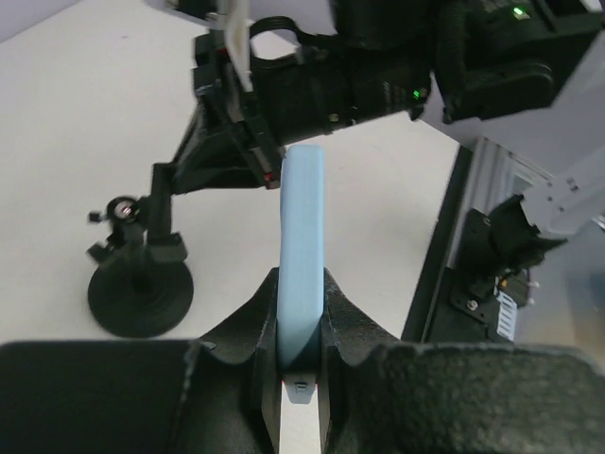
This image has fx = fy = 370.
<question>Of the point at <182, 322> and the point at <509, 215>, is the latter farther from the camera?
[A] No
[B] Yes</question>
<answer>B</answer>
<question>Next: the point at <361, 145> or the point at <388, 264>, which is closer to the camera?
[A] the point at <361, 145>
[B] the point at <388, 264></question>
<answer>B</answer>
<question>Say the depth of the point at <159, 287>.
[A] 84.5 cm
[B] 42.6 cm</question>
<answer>B</answer>
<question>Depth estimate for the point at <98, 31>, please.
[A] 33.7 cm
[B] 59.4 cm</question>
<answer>B</answer>
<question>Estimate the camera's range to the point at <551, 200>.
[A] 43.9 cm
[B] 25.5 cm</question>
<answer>A</answer>
